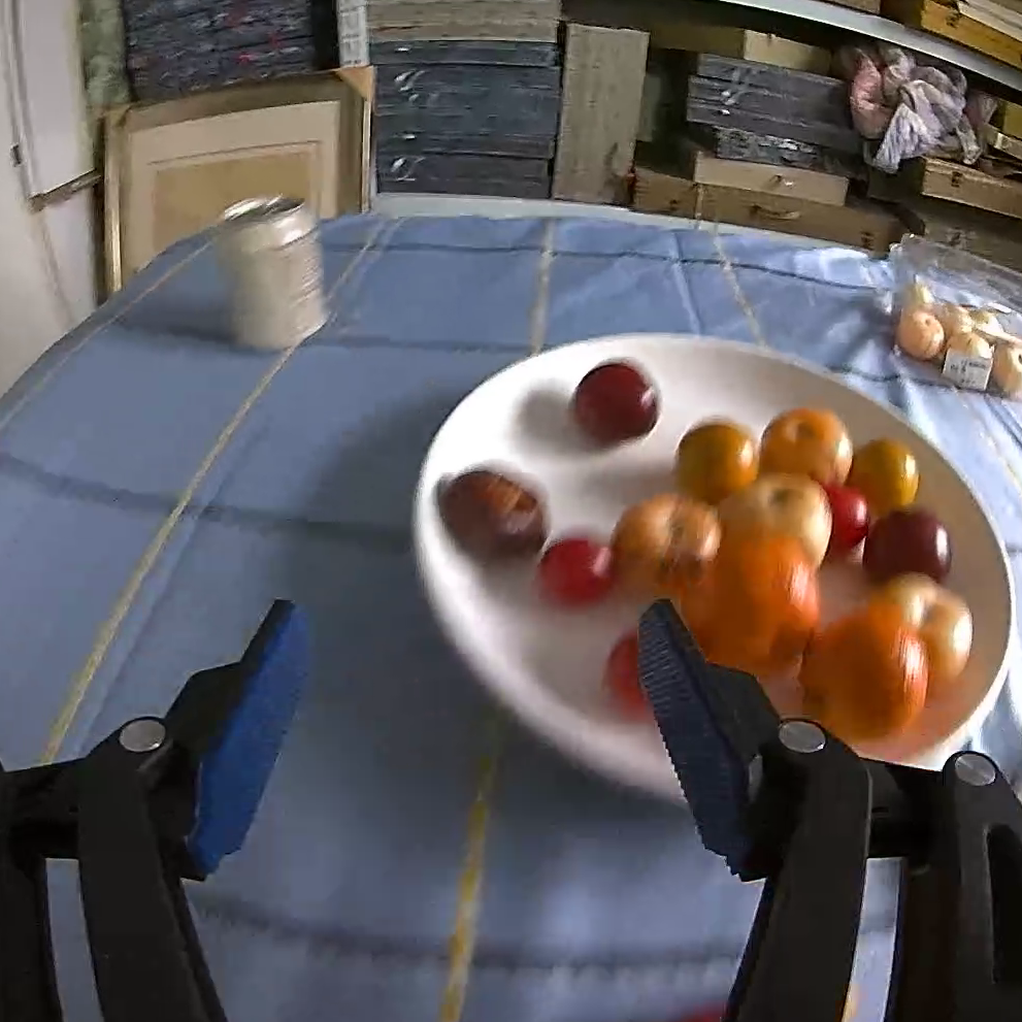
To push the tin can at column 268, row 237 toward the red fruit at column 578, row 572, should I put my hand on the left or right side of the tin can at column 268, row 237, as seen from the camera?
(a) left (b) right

(a) left

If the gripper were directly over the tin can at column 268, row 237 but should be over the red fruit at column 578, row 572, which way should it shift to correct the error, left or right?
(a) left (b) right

(b) right

